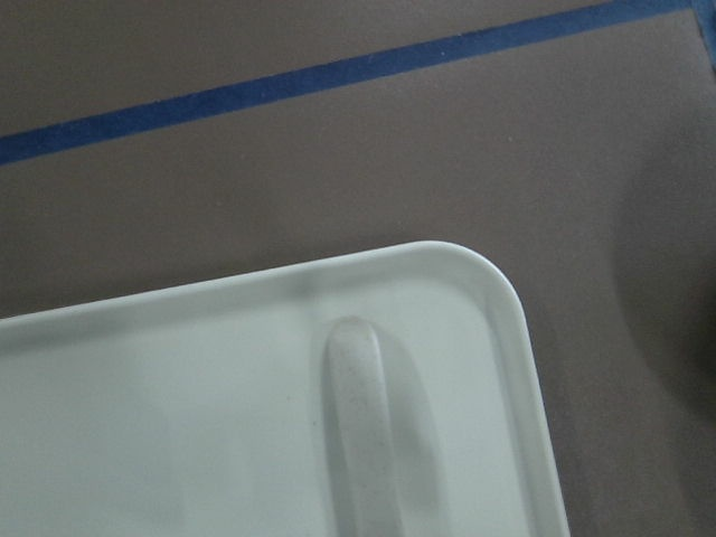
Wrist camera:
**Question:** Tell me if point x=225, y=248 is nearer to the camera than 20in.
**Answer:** Yes.

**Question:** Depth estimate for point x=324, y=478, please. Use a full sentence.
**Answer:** Seen from the camera, point x=324, y=478 lies at a depth of 7.2in.

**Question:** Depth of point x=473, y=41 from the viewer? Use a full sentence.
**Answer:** Looking through the camera, point x=473, y=41 is about 8.0in away.

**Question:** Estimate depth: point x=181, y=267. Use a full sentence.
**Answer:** Point x=181, y=267 appears at a camera distance of 7.3in.

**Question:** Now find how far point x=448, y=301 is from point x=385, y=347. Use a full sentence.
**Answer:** A string stretched from point x=385, y=347 to point x=448, y=301 would measure 1.1in.

